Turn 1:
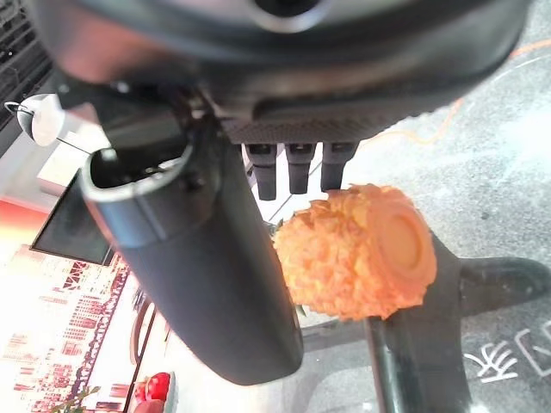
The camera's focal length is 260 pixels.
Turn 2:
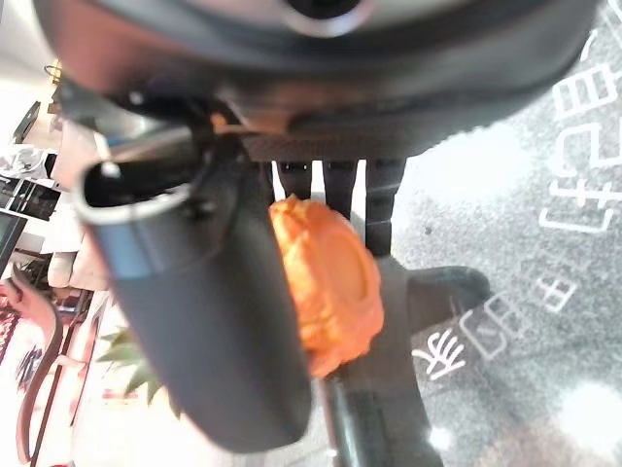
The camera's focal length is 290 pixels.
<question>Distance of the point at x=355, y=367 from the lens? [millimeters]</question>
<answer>143 millimetres</answer>
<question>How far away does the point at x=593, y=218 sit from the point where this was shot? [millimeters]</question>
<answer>133 millimetres</answer>
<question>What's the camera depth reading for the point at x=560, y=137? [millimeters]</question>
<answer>152 millimetres</answer>
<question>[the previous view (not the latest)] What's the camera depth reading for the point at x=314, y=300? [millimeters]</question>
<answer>120 millimetres</answer>
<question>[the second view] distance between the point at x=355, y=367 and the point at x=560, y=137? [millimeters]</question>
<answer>158 millimetres</answer>
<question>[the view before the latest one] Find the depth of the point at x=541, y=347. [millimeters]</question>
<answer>135 millimetres</answer>
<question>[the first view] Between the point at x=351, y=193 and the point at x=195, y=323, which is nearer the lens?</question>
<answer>the point at x=195, y=323</answer>
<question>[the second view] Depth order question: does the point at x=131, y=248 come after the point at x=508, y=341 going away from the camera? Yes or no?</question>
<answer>no</answer>
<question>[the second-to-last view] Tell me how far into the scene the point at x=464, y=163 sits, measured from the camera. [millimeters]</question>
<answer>227 millimetres</answer>
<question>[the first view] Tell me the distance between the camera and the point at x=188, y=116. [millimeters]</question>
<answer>53 millimetres</answer>
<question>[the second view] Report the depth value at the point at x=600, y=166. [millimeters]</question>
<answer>134 millimetres</answer>
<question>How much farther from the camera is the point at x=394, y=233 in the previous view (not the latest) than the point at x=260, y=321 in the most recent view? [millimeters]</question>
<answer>47 millimetres</answer>
